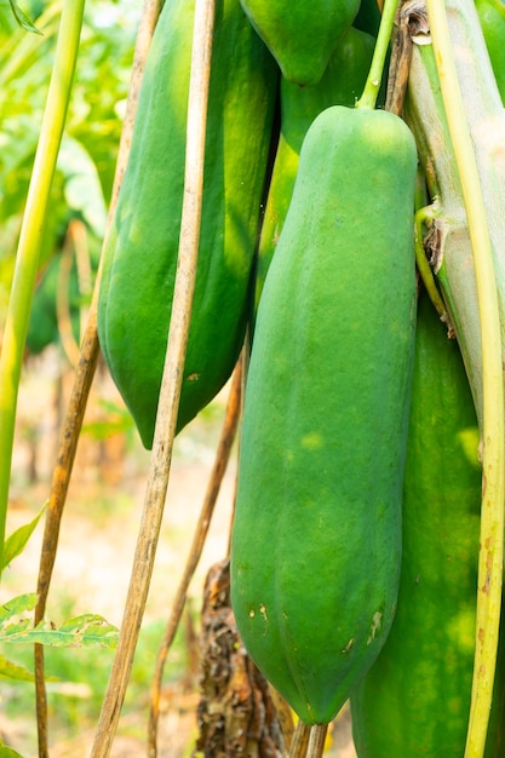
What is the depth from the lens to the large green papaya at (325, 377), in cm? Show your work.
Edges: (344, 108), (305, 723)
Actual size across the line of sight ≈ 26.9 cm
Size in pixels = √((344 - 305)² + (723 - 108)²) = 616 px
Focal length ≈ 1950 px
Distance from the camera = focal length · actual size / size in pixels = 1950 · 26.9 / 616 = 85.2 cm
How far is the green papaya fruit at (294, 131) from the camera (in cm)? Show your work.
Edges: (373, 44), (254, 292)
Actual size across the line of sight ≈ 13.2 cm
Size in pixels = √((373 - 254)² + (292 - 44)²) = 275 px
Distance from the camera = focal length · actual size / size in pixels = 1950 · 13.2 / 275 = 93.6 cm
